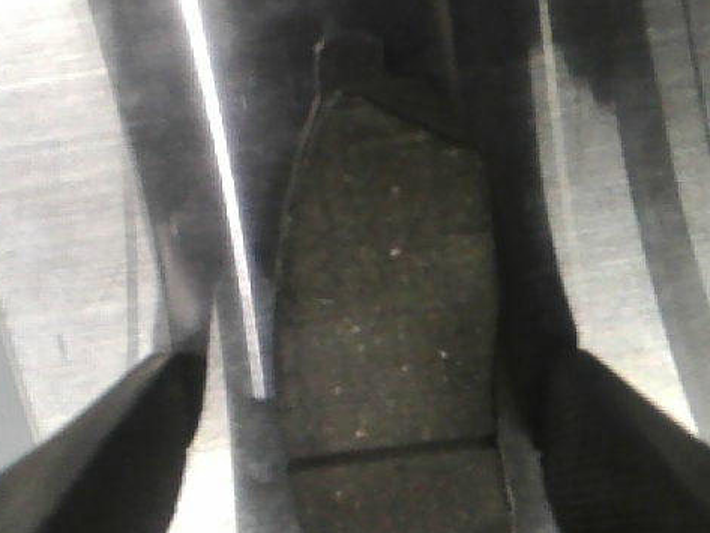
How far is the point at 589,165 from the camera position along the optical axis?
0.385 ft

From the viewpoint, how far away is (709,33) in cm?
11.0

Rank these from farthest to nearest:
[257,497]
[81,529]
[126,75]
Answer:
[257,497] → [126,75] → [81,529]

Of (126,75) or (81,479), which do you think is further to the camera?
(126,75)

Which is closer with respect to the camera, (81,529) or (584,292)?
(81,529)

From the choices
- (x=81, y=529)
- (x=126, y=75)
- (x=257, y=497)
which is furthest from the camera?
(x=257, y=497)

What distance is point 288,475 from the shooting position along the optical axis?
0.391 ft

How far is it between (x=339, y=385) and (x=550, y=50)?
0.060m

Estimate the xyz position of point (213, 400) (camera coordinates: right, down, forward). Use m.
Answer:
(-0.024, 0.023, 0.131)

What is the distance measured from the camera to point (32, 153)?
0.119 meters

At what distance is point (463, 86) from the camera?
0.372 ft

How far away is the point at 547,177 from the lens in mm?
118

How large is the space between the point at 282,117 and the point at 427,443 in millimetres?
55

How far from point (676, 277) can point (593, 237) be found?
0.015 metres

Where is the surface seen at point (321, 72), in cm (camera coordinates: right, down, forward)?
(-0.5, -3.0, 11.2)

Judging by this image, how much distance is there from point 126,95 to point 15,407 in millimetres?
65

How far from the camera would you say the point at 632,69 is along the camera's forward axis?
0.368ft

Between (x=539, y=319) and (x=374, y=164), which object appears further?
(x=539, y=319)

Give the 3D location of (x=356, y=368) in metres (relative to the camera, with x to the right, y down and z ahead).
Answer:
(0.000, 0.015, 0.114)

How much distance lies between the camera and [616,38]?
0.111 metres

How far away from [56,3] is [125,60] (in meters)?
0.013

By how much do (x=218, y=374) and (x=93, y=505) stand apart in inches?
1.75

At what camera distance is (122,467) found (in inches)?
3.78
